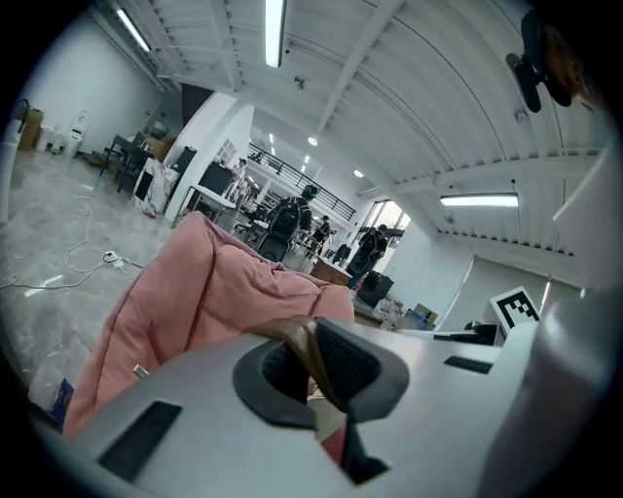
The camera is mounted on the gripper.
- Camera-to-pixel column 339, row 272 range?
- 2.45 m.
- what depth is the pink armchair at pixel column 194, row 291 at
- 0.29 m.
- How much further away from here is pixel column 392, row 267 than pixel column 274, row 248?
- 2.49 m.
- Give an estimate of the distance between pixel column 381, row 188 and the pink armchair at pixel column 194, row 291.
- 3.19 m.
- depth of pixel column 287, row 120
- 2.10 m.
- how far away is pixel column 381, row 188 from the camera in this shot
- 2.67 m.
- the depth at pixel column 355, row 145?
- 2.32 m.
